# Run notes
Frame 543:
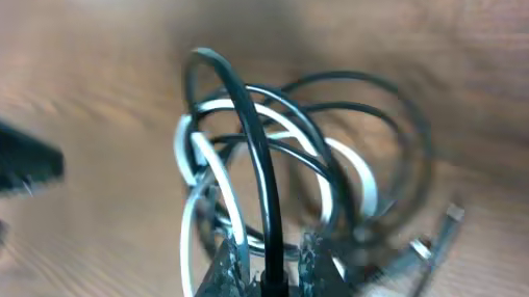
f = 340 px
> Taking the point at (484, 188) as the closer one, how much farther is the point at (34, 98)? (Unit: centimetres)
26.4 centimetres more distance.
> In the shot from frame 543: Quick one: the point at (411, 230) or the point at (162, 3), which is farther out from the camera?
Probably the point at (162, 3).
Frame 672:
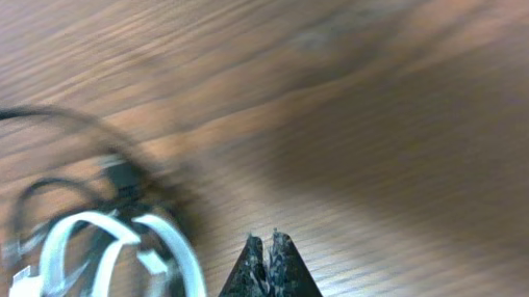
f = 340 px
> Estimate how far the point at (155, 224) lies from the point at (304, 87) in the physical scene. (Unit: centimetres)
Roughly 12.1 centimetres in a straight line.
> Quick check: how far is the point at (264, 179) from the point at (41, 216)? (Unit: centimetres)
Approximately 14.9 centimetres.
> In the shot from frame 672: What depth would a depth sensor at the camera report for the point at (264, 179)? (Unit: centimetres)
Its depth is about 19.5 centimetres.
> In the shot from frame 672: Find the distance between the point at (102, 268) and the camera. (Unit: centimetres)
Estimated at 20.3 centimetres.
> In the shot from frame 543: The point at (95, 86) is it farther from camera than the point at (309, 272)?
Yep
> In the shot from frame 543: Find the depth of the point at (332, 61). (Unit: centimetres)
About 24.8 centimetres.
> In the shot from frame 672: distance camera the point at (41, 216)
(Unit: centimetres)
The point at (41, 216) sits about 21.7 centimetres away.
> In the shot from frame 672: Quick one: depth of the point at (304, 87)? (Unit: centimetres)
Its depth is about 20.0 centimetres.
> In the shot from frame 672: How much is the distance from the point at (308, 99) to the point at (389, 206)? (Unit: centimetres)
Roughly 7.4 centimetres.
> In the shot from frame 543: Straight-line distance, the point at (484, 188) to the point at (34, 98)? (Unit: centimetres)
About 51.2 centimetres apart.
